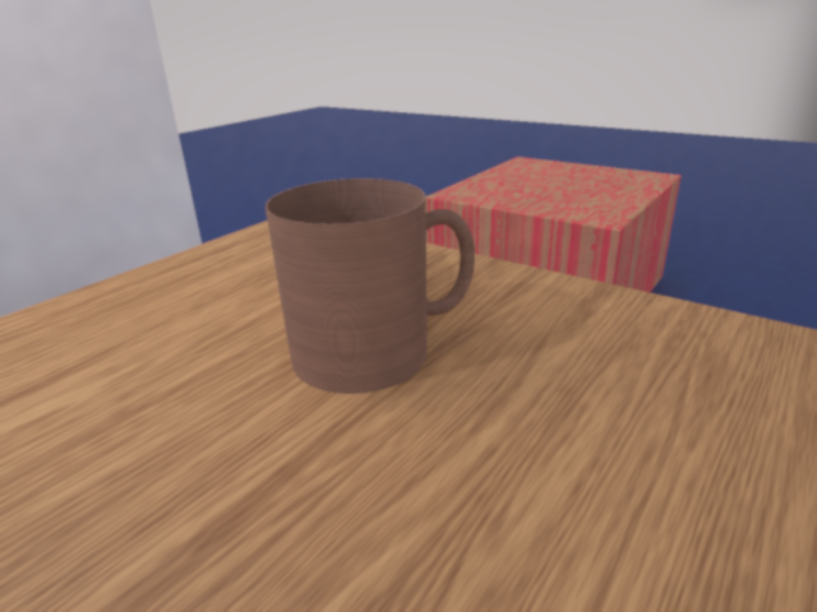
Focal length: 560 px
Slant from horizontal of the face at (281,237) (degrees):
89 deg
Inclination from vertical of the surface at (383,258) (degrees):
0 deg
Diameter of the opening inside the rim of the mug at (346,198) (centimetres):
9.2 cm
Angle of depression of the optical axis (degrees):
27 deg
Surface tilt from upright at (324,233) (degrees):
0 deg
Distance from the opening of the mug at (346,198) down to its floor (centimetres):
10.7 cm
